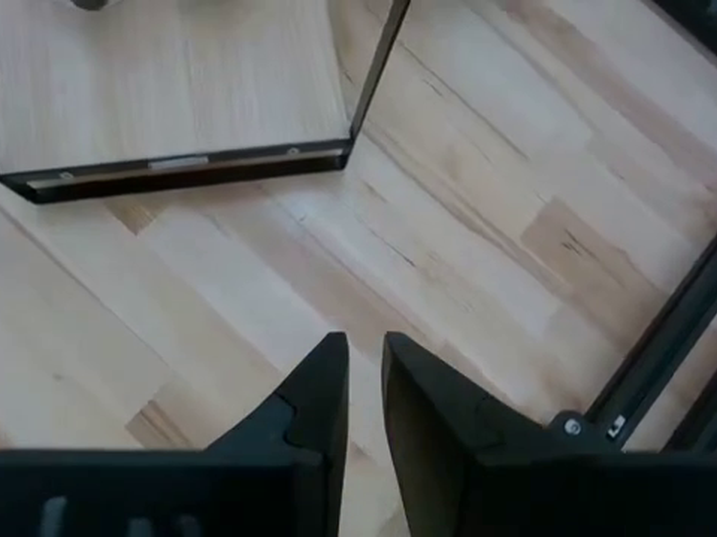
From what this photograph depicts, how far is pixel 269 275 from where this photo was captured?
1.021ft

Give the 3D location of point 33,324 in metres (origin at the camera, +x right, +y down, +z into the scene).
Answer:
(-0.201, 0.035, 0.283)

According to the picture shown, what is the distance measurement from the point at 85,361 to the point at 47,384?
0.026m

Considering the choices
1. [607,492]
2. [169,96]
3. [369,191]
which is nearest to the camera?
[607,492]

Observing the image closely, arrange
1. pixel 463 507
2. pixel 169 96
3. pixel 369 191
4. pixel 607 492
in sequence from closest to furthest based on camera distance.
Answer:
pixel 607 492, pixel 463 507, pixel 169 96, pixel 369 191

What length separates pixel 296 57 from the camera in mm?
290

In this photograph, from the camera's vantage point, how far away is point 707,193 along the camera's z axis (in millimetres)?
372

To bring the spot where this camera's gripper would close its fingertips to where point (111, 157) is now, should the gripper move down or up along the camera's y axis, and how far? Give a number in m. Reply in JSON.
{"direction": "up", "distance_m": 0.082}

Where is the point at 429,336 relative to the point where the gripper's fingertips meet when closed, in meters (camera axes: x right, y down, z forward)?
(0.043, 0.025, 0.211)

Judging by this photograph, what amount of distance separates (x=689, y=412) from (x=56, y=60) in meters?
0.457

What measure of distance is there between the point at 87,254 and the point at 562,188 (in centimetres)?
32.6

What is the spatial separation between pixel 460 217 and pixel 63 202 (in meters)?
0.263

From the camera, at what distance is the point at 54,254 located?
291 millimetres

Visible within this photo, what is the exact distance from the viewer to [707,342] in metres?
0.350

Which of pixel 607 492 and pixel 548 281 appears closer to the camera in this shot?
pixel 607 492

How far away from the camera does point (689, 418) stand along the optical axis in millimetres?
333

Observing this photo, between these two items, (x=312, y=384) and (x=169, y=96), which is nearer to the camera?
(x=312, y=384)

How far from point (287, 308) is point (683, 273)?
280 millimetres

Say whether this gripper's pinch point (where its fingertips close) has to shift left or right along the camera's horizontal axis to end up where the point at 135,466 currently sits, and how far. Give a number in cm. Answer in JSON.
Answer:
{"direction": "left", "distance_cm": 1.8}

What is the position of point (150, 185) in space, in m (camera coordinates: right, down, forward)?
(-0.136, -0.054, 0.305)

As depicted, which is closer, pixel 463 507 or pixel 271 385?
pixel 463 507

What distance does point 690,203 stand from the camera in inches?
14.51

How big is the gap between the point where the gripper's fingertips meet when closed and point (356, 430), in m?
0.211

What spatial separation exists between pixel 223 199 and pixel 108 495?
298 mm

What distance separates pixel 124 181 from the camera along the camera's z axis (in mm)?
298

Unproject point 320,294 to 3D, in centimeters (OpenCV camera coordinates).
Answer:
(-2.6, 1.7, 31.4)

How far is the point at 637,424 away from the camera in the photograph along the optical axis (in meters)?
0.312
